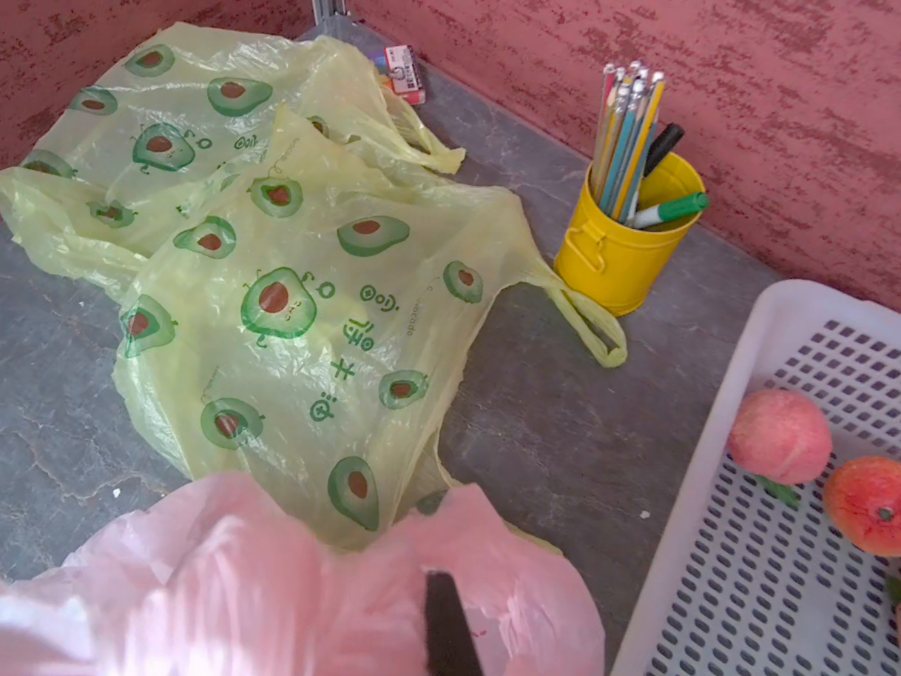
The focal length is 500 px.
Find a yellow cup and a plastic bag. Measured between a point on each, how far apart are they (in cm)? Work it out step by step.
Yellow cup: pixel (609, 263), depth ≈ 41.6 cm
Plastic bag: pixel (150, 133), depth ≈ 54.3 cm
Difference in the image plane ≈ 47.2 cm
Depth difference = 54.3 - 41.6 = 12.7 cm
Total distance = √(difference in the image plane² + depth difference²) = √(47.2² + 12.7²) = 48.9 cm
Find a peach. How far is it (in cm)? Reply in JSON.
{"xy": [885, 503], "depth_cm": 33.7}
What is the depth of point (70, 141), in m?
0.518
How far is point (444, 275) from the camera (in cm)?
44.3
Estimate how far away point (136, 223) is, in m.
0.484
